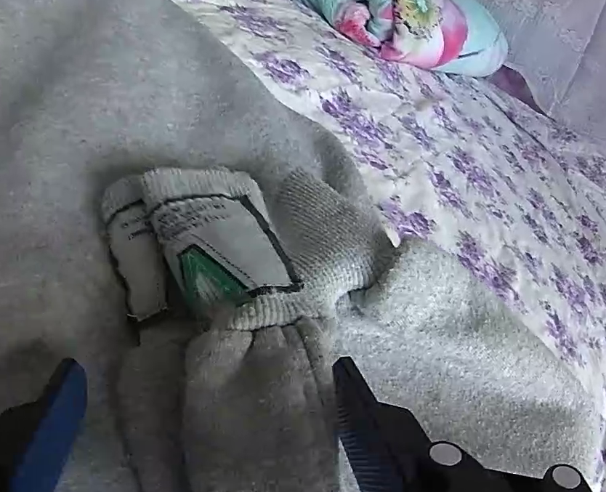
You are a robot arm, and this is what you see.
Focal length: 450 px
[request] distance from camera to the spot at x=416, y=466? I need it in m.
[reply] Somewhere near 0.076 m.
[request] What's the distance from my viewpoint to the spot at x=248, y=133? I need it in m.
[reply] The depth is 0.213 m.
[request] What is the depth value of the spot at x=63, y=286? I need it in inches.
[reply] It's 5.0 in away.
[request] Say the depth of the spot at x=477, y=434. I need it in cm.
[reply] 15.5 cm or so.
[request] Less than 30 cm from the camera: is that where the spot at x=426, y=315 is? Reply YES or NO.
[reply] YES
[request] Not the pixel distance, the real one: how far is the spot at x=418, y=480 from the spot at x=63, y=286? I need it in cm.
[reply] Roughly 11.5 cm.
